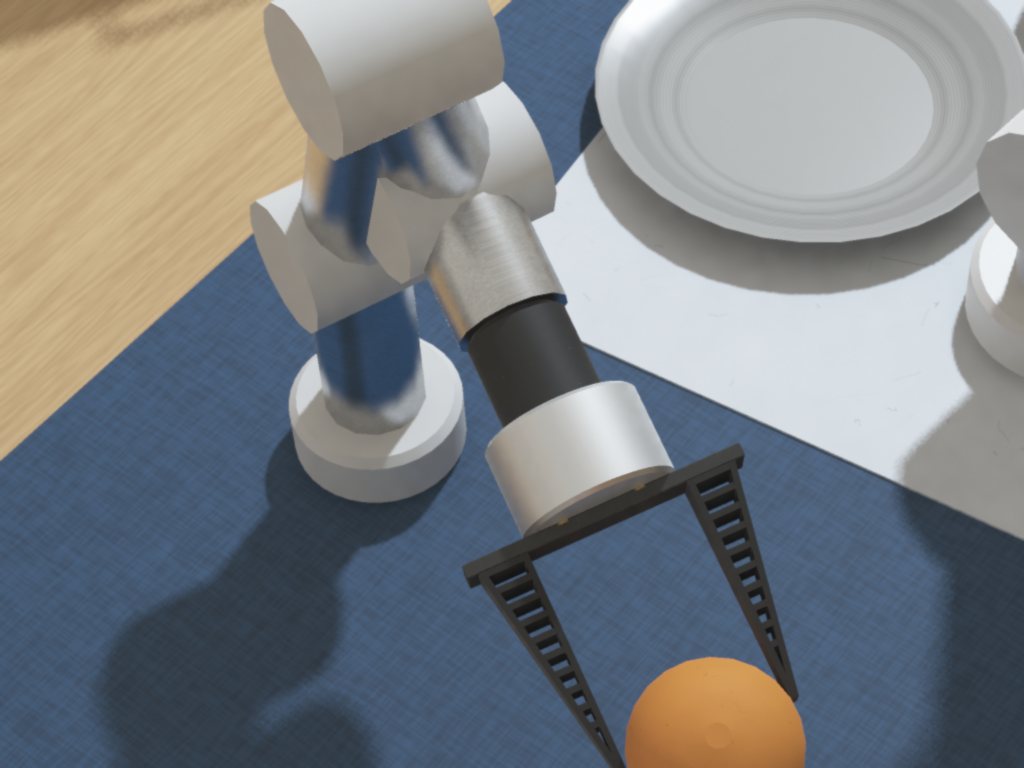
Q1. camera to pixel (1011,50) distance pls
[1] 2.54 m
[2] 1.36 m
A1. 2

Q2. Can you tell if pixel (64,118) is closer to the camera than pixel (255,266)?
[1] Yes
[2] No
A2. 2

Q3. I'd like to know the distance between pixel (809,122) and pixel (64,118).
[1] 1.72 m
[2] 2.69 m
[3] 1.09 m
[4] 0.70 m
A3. 3

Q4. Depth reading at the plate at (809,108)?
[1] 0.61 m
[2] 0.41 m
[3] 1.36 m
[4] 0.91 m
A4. 3

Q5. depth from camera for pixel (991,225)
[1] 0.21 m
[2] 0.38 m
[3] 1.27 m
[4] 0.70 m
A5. 3

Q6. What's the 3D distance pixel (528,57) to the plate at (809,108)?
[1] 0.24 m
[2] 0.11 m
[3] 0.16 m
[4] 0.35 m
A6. 3

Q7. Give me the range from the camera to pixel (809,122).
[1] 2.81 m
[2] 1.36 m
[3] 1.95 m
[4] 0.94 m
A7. 2

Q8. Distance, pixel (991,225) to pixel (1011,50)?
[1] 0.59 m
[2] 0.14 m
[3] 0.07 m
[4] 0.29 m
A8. 2

